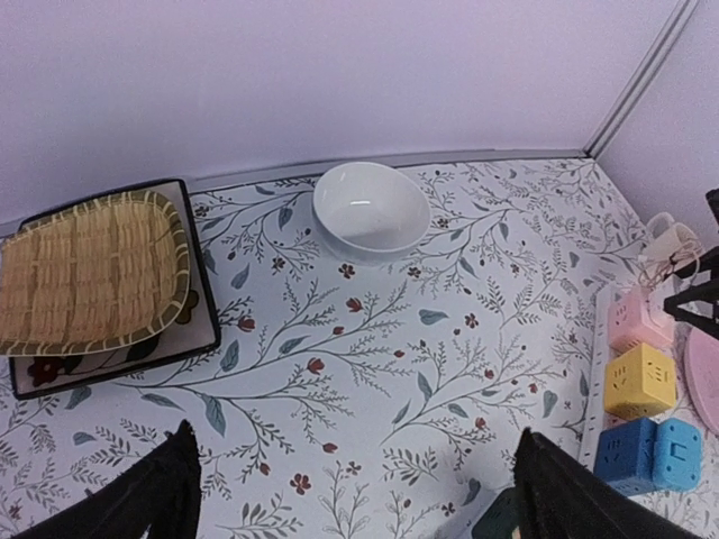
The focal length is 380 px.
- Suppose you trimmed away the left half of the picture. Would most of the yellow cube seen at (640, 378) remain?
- Yes.
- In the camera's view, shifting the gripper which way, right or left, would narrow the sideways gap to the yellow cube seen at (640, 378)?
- Right.
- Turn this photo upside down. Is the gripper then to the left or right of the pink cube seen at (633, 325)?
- Right.
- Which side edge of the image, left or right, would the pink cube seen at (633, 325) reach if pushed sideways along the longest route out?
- Left.
